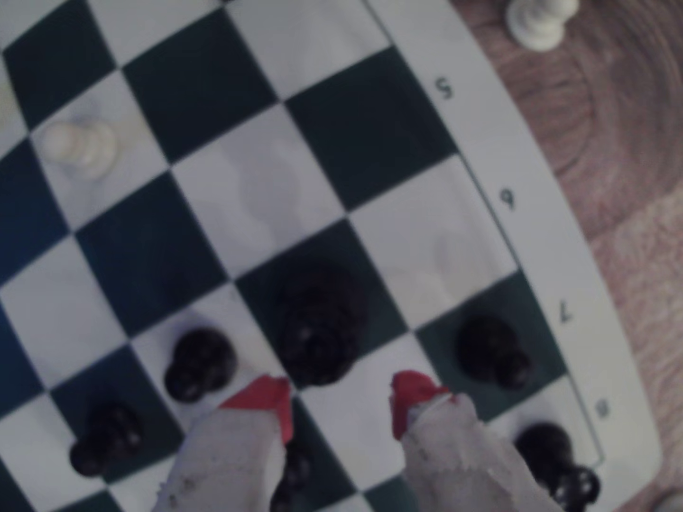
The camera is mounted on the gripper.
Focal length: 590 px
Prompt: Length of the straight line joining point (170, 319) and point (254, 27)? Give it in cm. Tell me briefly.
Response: Roughly 9.1 cm.

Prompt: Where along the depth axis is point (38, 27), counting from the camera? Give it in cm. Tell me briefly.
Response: Roughly 16.0 cm.

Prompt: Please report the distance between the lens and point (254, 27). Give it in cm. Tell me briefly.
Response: 16.2 cm.

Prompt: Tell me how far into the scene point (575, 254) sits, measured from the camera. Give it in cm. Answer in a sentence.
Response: It's 16.6 cm away.

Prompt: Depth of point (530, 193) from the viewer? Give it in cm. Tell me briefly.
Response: 16.5 cm from the camera.

